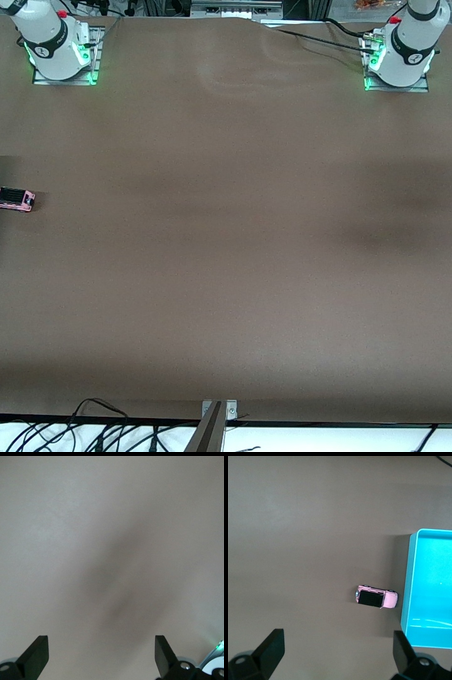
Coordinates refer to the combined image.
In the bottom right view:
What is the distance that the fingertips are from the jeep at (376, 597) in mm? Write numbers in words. Four hundred nine millimetres.
